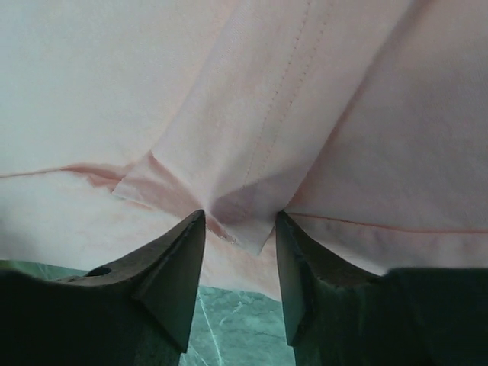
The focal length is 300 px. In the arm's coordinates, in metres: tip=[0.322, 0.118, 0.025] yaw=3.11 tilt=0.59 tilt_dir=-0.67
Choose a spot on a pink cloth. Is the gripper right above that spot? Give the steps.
Pink cloth: at (338, 113)
Going straight down, the gripper lands at: (263, 193)
Offset right in the image ≈ 0.033 m
Offset up in the image ≈ 0.049 m
Image right, in the arm's axes = (cos(yaw), sin(yaw)) = (cos(3.11), sin(3.11)) = (-1.000, 0.032)
Image up, in the arm's axes = (-sin(yaw), cos(yaw)) = (-0.032, -1.000)
Move = offset right × image right + offset up × image up = 0.033 × (-1.000, 0.032) + 0.049 × (-0.032, -1.000) = (-0.035, -0.048) m
New position = tip + move = (0.322, 0.118) + (-0.035, -0.048) = (0.287, 0.070) m
Length of the move = √((-0.035)² + (-0.048)²) = 0.059 m
Lined up (within 0.02 m)? 0.059 ≥ 0.02, so no
